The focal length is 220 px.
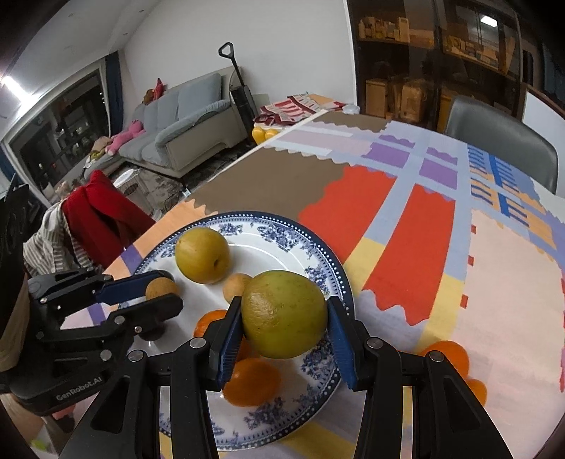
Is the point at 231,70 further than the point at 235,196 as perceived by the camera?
Yes

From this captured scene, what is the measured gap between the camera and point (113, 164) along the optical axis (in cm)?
250.8

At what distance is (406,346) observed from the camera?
0.127 meters

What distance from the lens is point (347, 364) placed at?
0.073m

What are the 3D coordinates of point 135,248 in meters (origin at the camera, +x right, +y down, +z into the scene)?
(-0.198, 0.007, 0.238)

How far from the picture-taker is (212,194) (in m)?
0.282

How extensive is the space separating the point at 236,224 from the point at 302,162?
0.152 meters

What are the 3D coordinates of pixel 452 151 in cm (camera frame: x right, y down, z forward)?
(31.1, -17.1, 29.3)

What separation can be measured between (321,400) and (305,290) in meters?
0.073

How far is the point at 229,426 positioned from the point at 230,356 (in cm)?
7.5

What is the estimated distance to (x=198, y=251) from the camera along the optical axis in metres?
0.158

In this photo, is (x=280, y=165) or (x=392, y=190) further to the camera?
(x=280, y=165)

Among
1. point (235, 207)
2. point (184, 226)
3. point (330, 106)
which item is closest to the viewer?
point (184, 226)

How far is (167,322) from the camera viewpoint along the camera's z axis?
0.164 meters

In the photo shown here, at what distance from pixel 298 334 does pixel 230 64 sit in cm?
223.3

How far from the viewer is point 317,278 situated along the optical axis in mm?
166

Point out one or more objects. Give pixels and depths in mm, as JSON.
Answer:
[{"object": "green-yellow pear", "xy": [284, 314], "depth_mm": 95}, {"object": "chair", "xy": [102, 215], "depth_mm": 343}, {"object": "patterned tablecloth", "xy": [424, 230], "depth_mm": 191}]

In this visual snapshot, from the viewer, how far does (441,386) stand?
0.047m
